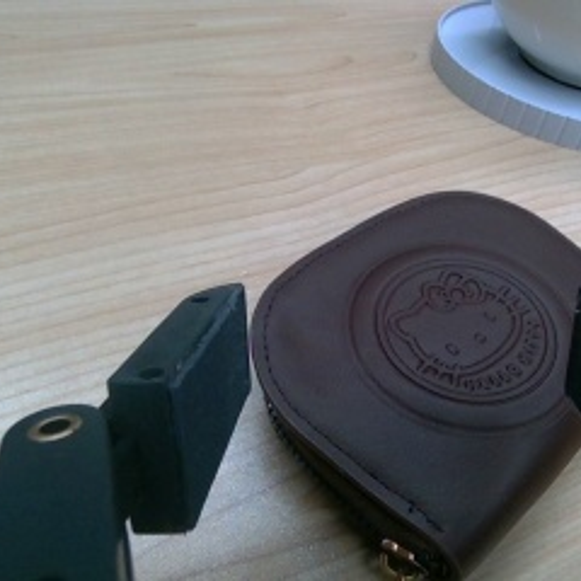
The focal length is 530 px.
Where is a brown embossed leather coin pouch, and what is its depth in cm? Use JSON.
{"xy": [412, 320], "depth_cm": 14.1}
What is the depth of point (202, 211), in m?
0.199
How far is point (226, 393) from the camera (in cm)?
8.9
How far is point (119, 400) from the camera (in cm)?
6.9
